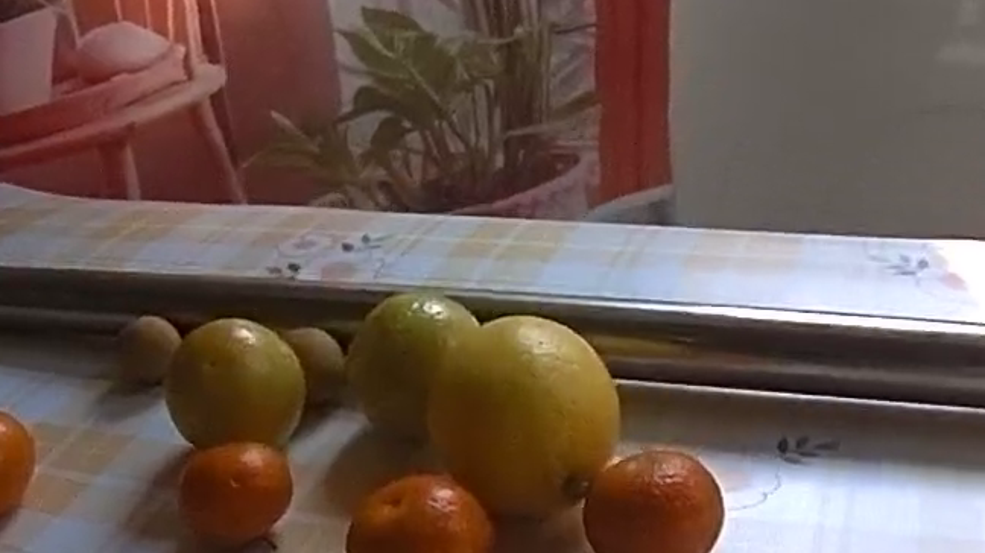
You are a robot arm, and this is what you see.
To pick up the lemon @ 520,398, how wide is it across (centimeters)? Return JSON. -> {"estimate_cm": 5}
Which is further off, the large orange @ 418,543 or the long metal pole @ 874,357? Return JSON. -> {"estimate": "long metal pole"}
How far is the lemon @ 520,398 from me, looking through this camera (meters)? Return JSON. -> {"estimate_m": 0.31}
